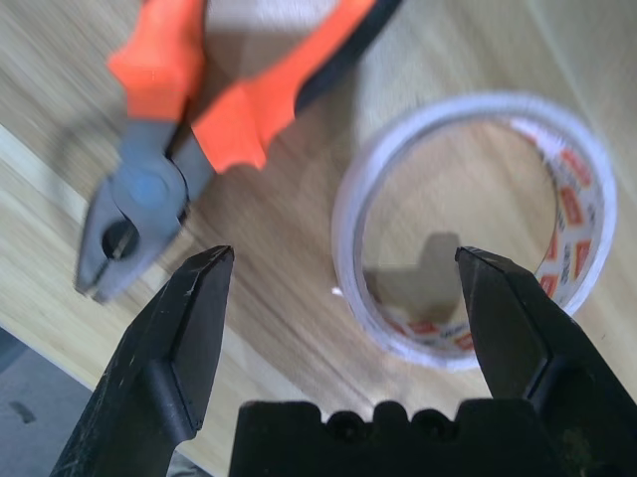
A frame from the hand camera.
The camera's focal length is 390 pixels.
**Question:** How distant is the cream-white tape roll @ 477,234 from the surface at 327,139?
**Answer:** Close to 5.8 cm.

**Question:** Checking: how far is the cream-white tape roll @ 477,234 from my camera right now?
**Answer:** 13.0 cm.

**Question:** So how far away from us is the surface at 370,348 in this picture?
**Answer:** Its depth is about 14.1 cm.

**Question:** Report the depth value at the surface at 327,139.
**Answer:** Maybe 12.1 cm.

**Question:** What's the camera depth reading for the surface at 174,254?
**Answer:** 12.8 cm.

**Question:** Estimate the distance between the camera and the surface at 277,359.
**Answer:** The camera is 13.9 cm from the surface at 277,359.

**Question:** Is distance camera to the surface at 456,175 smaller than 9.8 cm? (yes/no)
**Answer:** No

